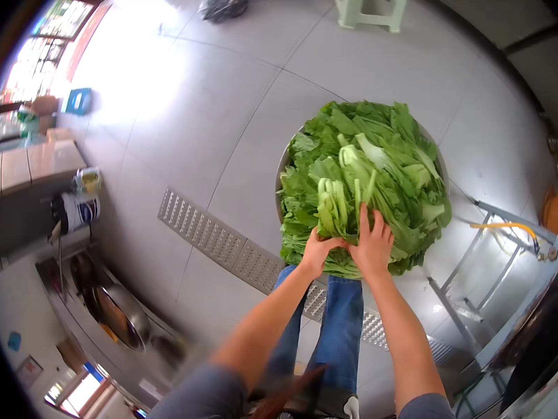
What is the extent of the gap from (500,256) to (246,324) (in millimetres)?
1580

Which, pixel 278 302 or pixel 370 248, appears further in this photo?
pixel 370 248

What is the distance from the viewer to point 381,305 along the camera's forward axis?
35.3 centimetres

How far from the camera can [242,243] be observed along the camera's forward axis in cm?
109.5

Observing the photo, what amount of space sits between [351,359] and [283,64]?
3.960 ft

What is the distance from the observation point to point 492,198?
740mm

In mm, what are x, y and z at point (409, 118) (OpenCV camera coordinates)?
(447, -326, 598)

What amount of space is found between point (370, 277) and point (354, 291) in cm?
46.4

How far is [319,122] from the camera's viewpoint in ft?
1.952

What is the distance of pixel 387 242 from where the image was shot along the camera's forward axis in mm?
417

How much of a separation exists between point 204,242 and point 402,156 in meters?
1.061

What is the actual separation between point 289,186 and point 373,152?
26.2 cm

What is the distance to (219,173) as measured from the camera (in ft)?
3.488

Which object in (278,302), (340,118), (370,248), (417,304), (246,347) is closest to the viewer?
(246,347)

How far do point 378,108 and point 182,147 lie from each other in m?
1.004

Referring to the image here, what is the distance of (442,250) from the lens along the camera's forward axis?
872 millimetres

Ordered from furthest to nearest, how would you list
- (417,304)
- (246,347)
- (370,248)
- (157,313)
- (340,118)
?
(157,313)
(417,304)
(340,118)
(370,248)
(246,347)

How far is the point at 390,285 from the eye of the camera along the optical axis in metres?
0.367

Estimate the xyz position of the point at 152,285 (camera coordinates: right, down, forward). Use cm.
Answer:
(-95.4, 54.7, 131.4)

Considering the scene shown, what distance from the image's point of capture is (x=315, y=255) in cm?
43.3

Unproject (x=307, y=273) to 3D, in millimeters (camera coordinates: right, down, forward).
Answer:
(57, 130, 421)

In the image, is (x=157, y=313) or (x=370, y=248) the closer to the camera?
(x=370, y=248)

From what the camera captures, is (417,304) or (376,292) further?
(417,304)
